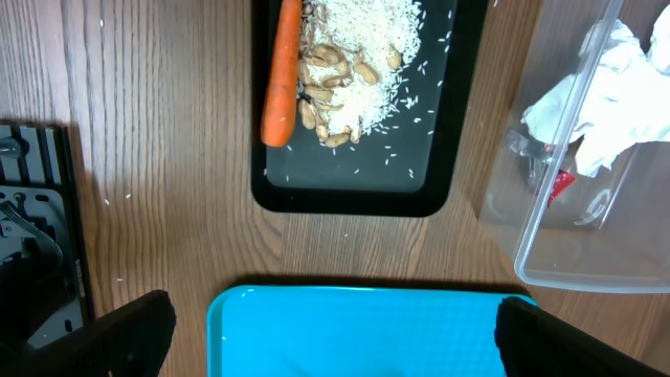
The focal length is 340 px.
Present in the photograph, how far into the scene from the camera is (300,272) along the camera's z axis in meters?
0.39

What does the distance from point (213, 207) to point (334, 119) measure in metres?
0.15

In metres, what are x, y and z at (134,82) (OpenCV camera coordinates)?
(-0.182, -0.097, 0.302)

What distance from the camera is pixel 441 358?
0.46 meters

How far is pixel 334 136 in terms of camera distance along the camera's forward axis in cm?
33.1

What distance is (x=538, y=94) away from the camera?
332mm

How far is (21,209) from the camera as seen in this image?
30.9 cm

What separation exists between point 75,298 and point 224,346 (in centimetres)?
16.8

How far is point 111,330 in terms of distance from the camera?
70mm

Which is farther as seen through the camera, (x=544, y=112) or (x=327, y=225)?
(x=327, y=225)

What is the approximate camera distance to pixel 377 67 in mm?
310

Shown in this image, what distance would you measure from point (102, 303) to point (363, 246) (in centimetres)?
30.3

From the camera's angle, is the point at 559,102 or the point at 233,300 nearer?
the point at 559,102

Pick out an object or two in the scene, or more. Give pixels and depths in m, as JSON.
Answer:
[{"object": "black tray", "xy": [351, 194], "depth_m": 0.359}]

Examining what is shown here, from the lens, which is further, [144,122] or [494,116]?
[494,116]

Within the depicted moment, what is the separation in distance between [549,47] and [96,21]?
0.41 metres

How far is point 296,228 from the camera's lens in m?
0.37

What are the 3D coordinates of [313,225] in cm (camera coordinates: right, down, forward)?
(-2.6, 3.9, 37.1)
